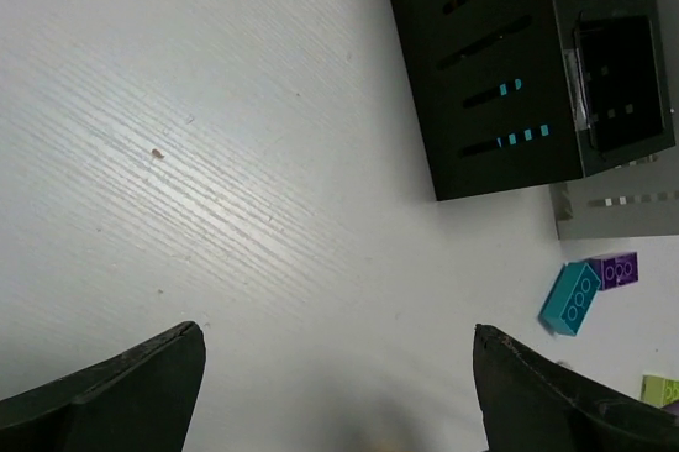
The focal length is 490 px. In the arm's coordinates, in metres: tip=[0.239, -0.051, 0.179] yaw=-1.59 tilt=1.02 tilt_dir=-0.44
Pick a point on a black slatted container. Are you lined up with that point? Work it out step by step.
Black slatted container: pixel (540, 84)
Going straight down, the gripper lands at: (191, 310)
Error right in the picture: about 0.166 m
Error up in the picture: about 0.132 m
Picture right, in the arm's axes = (cos(yaw), sin(yaw)) = (cos(-1.59), sin(-1.59)) = (-0.019, -1.000)
Picture up, in the arm's axes = (-sin(yaw), cos(yaw)) = (1.000, -0.019)
Move = error right * picture right + error up * picture up = 0.166 * (-0.019, -1.000) + 0.132 * (1.000, -0.019) = (0.129, -0.169) m
Goal = tip + move = (0.239, -0.051) + (0.129, -0.169) = (0.368, -0.220) m
Distance to move = sqrt(0.129^2 + (-0.169)^2) = 0.213 m
Lined up (within 0.02 m)? 0.213 >= 0.02, so no
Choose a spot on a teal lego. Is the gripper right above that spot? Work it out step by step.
Teal lego: pixel (564, 311)
Going straight down, the gripper lands at: (191, 310)
Error right in the picture: about 0.330 m
Error up in the picture: about -0.010 m
Picture right, in the arm's axes = (cos(yaw), sin(yaw)) = (cos(-1.59), sin(-1.59)) = (-0.019, -1.000)
Picture up, in the arm's axes = (-sin(yaw), cos(yaw)) = (1.000, -0.019)
Move = error right * picture right + error up * picture up = 0.330 * (-0.019, -1.000) + (-0.010) * (1.000, -0.019) = (-0.016, -0.330) m
Goal = tip + move = (0.239, -0.051) + (-0.016, -0.330) = (0.223, -0.381) m
Distance to move = sqrt((-0.016)^2 + (-0.330)^2) = 0.330 m
Lined up (within 0.02 m)? 0.330 >= 0.02, so no
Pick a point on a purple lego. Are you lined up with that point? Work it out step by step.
Purple lego: pixel (616, 269)
Going straight down, the gripper lands at: (191, 310)
Error right in the picture: about 0.412 m
Error up in the picture: about 0.031 m
Picture right, in the arm's axes = (cos(yaw), sin(yaw)) = (cos(-1.59), sin(-1.59)) = (-0.019, -1.000)
Picture up, in the arm's axes = (-sin(yaw), cos(yaw)) = (1.000, -0.019)
Move = error right * picture right + error up * picture up = 0.412 * (-0.019, -1.000) + 0.031 * (1.000, -0.019) = (0.023, -0.413) m
Goal = tip + move = (0.239, -0.051) + (0.023, -0.413) = (0.262, -0.464) m
Distance to move = sqrt(0.023^2 + (-0.413)^2) = 0.414 m
Lined up (within 0.02 m)? 0.414 >= 0.02, so no
